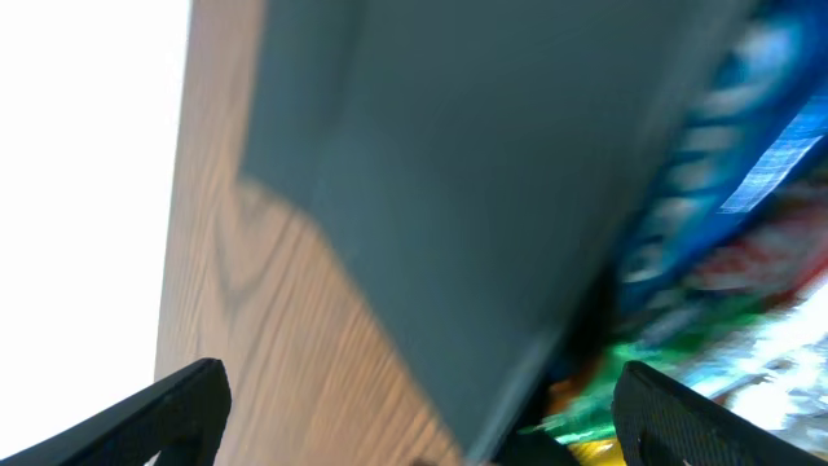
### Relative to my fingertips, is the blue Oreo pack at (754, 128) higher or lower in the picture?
Higher.

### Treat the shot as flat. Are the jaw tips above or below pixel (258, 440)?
Above.

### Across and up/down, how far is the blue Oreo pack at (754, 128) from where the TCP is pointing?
0.099 m right / 0.047 m up.

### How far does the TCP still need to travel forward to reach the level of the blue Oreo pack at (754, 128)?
0.051 m.

